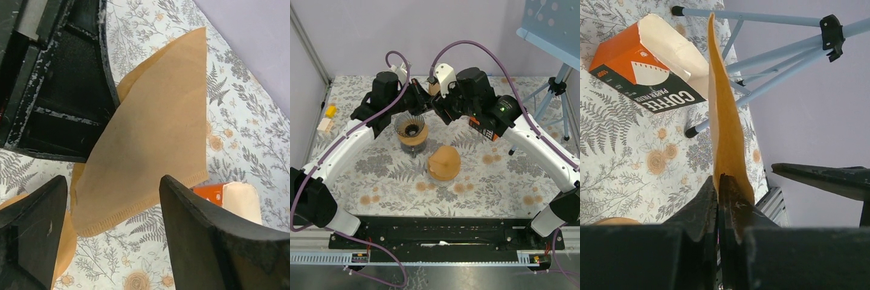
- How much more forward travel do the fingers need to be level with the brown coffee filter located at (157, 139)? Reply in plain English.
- Looks like 26 millimetres.
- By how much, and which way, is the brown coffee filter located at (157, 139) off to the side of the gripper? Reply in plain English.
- 27 millimetres right to line up with the brown coffee filter located at (157, 139).
